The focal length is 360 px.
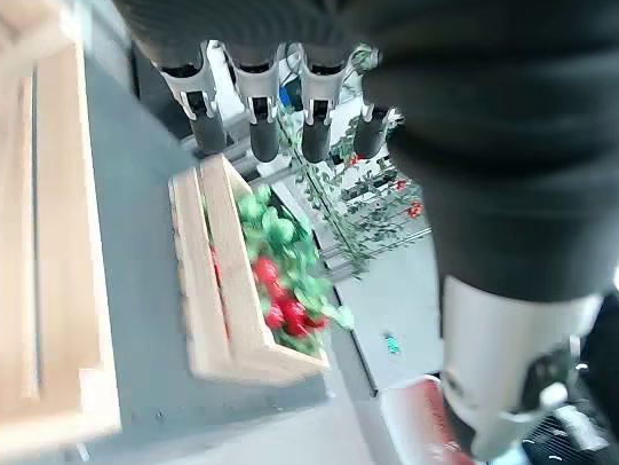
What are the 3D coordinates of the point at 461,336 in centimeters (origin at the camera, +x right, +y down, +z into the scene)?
(4.1, 2.8, 9.5)

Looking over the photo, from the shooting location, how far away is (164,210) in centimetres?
56.5

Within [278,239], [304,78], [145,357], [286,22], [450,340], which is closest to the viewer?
[286,22]

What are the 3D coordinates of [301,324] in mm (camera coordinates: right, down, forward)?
(-14, 161, 609)

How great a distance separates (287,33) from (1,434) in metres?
0.19

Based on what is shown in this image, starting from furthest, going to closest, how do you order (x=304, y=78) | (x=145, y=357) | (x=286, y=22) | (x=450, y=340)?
(x=145, y=357) → (x=304, y=78) → (x=450, y=340) → (x=286, y=22)

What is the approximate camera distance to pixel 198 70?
0.400ft

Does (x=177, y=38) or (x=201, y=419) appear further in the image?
(x=201, y=419)

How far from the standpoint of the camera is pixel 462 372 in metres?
0.10

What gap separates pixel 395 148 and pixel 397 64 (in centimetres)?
1.8

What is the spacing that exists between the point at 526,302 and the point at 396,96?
51 millimetres

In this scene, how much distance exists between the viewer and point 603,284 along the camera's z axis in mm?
75

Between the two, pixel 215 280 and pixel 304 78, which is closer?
pixel 304 78

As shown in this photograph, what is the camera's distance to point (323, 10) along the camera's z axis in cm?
6.7

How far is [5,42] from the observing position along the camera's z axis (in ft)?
1.14

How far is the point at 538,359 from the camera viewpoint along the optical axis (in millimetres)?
89

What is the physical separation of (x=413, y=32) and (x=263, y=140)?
0.13 meters

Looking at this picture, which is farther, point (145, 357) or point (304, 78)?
point (145, 357)

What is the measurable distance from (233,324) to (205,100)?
381 mm

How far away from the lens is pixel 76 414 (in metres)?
0.17

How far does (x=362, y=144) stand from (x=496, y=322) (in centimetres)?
12.6

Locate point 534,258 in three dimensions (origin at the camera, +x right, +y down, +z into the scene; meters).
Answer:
(0.043, 0.005, 0.068)

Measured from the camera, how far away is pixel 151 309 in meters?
0.43
